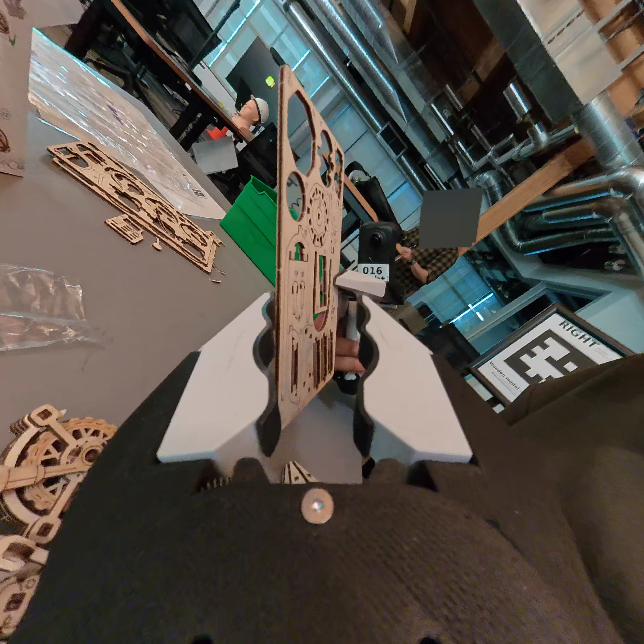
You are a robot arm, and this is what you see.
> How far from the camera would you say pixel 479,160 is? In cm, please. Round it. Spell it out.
three hundred seventy-three centimetres
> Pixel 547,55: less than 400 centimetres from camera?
yes
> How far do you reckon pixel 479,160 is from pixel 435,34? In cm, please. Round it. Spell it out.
one hundred sixty-three centimetres
